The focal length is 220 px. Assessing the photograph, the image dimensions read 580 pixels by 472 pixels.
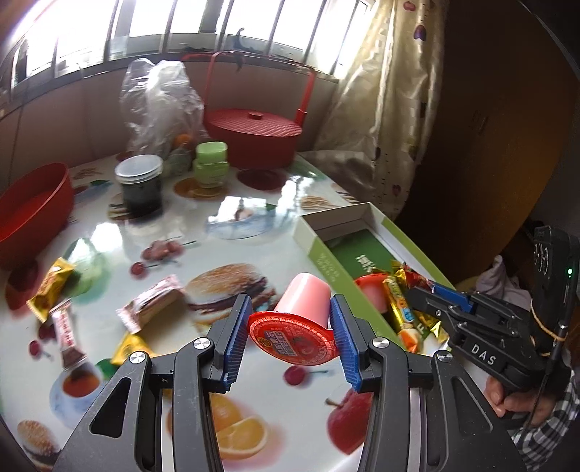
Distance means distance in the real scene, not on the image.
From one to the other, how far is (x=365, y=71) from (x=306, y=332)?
830mm

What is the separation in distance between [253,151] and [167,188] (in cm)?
17.2

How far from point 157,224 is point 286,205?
7.80 inches

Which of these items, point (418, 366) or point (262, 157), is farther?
point (262, 157)

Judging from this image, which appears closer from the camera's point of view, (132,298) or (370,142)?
(132,298)

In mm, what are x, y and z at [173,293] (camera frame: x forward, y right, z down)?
(189, -109, 47)

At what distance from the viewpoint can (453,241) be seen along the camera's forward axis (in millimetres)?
813

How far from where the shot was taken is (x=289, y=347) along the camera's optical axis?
0.335 ft

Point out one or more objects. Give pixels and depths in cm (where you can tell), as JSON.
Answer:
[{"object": "green jar", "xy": [211, 163], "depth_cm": 31.4}, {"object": "curtain", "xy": [384, 109], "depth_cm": 55.6}, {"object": "pink jelly cup", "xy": [303, 305], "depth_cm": 10.1}, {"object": "plastic bag", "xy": [160, 102], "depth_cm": 26.1}, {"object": "lidded red basket", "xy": [254, 134], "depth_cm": 36.6}, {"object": "red bowl", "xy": [33, 207]}]

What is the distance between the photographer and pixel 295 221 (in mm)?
330

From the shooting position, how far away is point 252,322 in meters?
0.100

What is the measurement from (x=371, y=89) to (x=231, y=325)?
0.825 m

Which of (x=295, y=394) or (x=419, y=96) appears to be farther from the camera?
(x=419, y=96)

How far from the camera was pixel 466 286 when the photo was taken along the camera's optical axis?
2.489ft

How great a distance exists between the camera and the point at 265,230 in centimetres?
30.1

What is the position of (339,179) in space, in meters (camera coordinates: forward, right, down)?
(0.670, 0.161, -0.202)

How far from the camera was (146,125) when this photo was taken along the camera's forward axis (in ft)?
0.888

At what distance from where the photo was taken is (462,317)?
0.118 m
